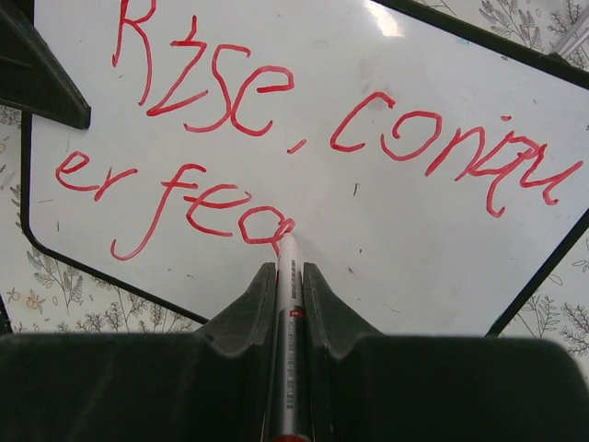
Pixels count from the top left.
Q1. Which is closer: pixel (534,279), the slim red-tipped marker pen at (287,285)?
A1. slim red-tipped marker pen at (287,285)

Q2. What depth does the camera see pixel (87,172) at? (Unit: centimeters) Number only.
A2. 20.5

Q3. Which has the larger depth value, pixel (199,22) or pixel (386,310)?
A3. pixel (386,310)

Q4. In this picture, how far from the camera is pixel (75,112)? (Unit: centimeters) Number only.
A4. 18.8

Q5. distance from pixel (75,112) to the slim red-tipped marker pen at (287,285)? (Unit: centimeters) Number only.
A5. 15.2

